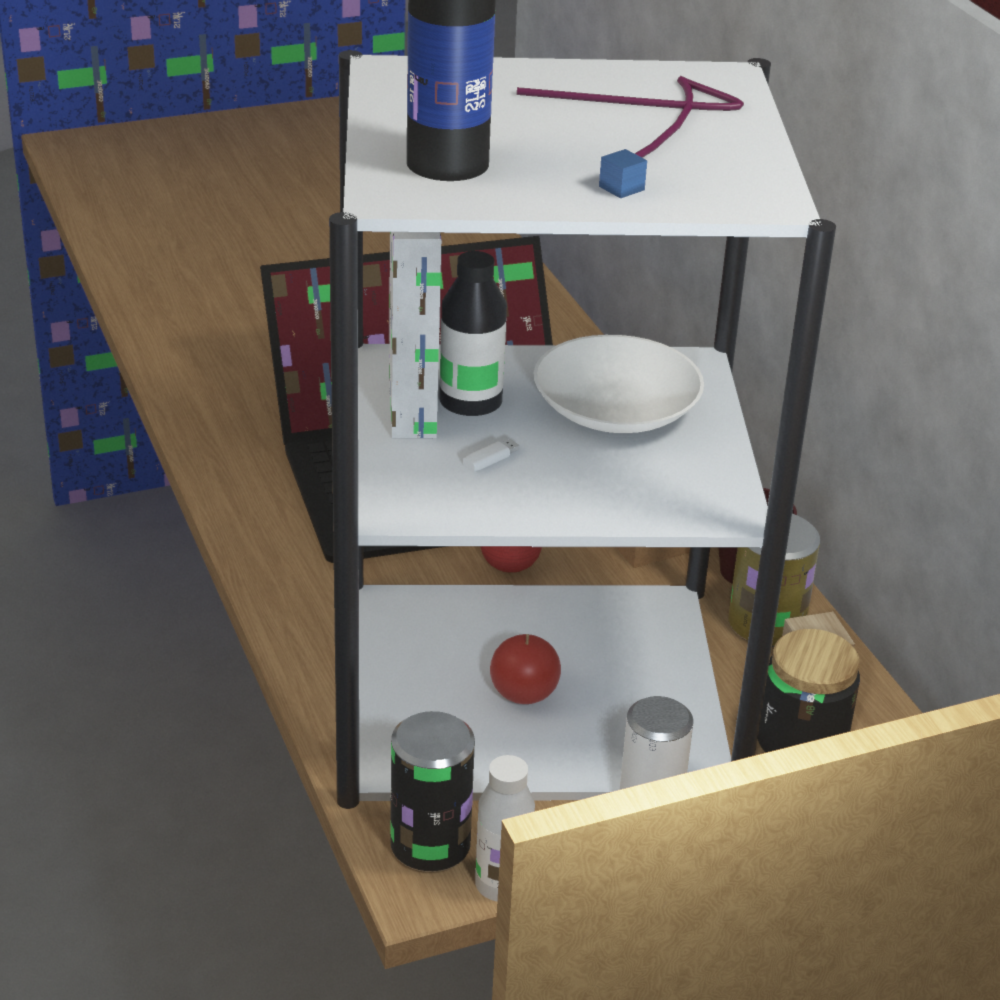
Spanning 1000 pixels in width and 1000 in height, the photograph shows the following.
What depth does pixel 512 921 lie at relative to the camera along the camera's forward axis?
1.158m

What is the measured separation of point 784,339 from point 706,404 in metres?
0.661

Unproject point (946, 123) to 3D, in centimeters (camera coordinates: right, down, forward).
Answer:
(43.5, -36.7, 190.1)

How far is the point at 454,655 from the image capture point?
1794 mm

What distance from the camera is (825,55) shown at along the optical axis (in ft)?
6.855

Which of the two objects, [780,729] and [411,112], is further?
[780,729]

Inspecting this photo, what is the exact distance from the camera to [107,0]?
2626 millimetres

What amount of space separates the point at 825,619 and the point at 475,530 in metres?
0.444

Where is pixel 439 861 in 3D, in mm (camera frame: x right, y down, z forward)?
(-49, 292, 1573)

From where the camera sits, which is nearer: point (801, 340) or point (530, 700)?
point (801, 340)

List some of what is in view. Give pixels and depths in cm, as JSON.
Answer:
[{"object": "bottle", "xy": [473, 338], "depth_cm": 158.8}, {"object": "cube", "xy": [623, 173], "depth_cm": 136.3}]

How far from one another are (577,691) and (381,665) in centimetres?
18.0

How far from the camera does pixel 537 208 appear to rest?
1.356 meters

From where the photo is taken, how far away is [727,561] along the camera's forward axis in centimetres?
190.1

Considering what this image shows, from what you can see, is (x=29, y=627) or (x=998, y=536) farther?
(x=29, y=627)

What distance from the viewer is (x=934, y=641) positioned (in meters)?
2.101

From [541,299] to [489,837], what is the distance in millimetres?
781

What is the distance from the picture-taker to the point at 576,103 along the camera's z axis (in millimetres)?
1505
